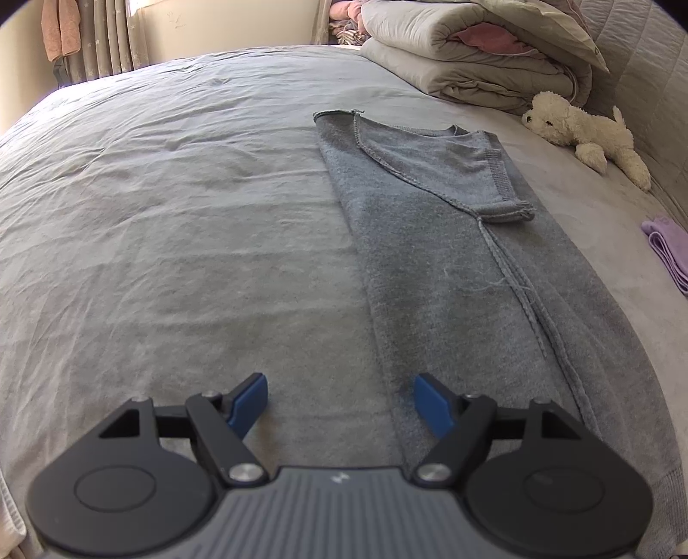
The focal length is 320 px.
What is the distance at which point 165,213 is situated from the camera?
250mm

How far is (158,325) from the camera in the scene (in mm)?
178

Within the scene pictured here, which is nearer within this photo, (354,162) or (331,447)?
(331,447)

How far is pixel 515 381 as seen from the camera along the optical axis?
15.9 centimetres

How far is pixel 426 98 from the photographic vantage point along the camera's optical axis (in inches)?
21.12

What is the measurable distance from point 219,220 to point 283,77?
1.887 ft

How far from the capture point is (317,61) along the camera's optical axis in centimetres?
76.6

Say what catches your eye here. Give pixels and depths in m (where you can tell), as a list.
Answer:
- white plush dog [585,133]: 0.431 m
- bare bed [172,215]: 0.248 m
- lilac cloth [667,250]

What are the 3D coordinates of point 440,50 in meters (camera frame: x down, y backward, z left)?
(-0.522, -0.487, -0.211)

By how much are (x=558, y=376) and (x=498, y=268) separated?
0.091 meters

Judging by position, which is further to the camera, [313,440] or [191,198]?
[191,198]

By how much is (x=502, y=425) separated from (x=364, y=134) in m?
0.332

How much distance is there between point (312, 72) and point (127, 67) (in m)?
1.959

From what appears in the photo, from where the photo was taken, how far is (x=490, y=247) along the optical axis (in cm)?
22.4

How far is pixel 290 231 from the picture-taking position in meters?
0.241

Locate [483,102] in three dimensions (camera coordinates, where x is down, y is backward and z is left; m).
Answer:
(-0.446, -0.562, -0.322)

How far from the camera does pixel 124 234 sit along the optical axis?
23.0cm
